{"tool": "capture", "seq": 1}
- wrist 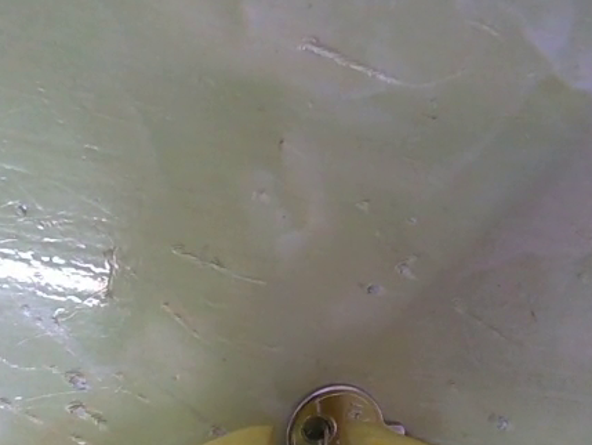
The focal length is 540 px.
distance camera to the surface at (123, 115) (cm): 8.1
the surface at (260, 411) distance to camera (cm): 9.7
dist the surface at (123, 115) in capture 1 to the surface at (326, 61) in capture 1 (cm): 3.1
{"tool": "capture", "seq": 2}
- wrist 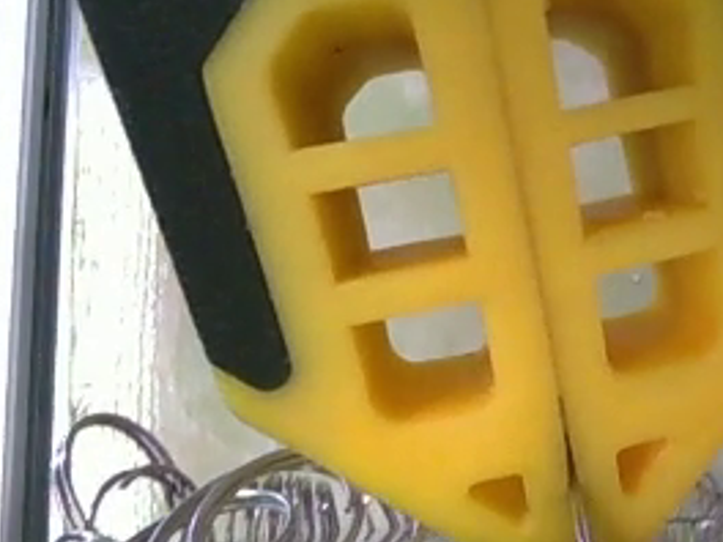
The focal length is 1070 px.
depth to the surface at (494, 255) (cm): 8.1
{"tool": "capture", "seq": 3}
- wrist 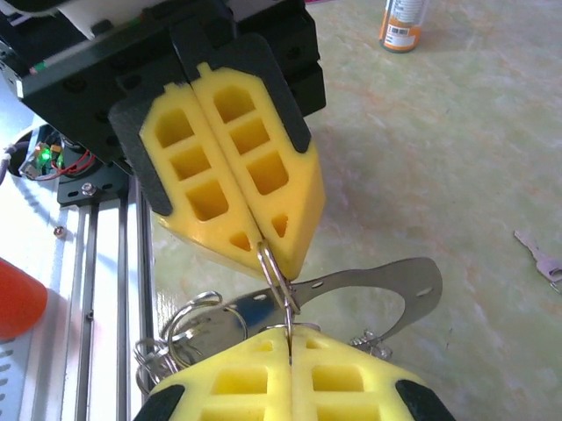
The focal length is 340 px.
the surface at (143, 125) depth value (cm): 10.1
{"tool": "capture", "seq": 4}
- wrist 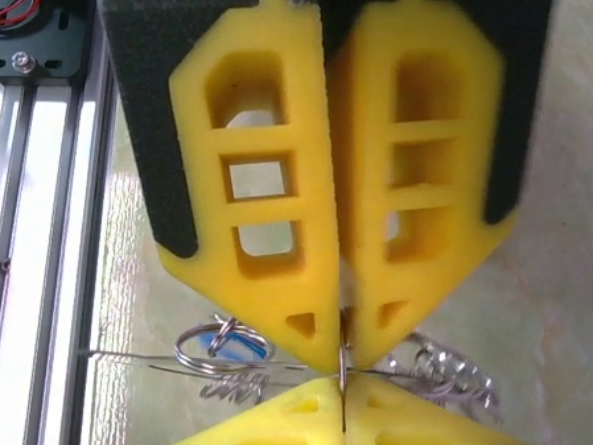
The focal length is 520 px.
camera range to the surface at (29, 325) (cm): 30.5
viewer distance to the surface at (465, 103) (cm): 7.0
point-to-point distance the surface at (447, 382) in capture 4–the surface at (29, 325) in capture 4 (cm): 24.3
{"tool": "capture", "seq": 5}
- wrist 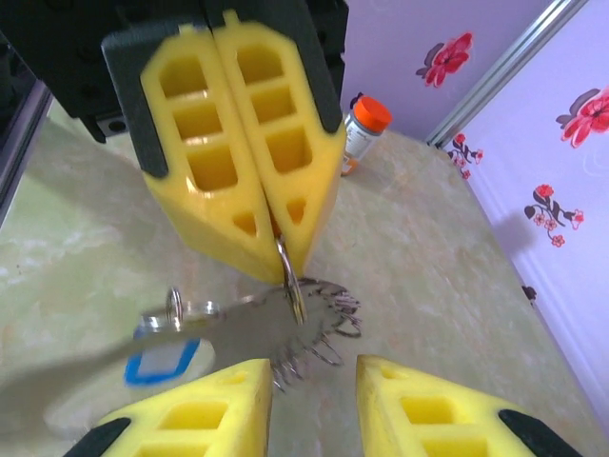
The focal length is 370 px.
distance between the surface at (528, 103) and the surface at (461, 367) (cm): 54.4
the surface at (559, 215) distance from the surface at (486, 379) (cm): 33.9
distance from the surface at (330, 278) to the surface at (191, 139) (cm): 34.6
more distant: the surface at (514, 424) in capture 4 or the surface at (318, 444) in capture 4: surface at (514, 424) in capture 4
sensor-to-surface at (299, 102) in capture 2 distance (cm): 8.0
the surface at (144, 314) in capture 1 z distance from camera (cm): 9.0
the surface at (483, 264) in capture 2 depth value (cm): 8.1
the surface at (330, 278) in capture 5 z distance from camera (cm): 42.6
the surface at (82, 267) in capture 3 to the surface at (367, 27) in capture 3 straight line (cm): 50.3
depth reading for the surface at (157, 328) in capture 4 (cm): 30.5
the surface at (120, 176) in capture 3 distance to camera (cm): 35.9
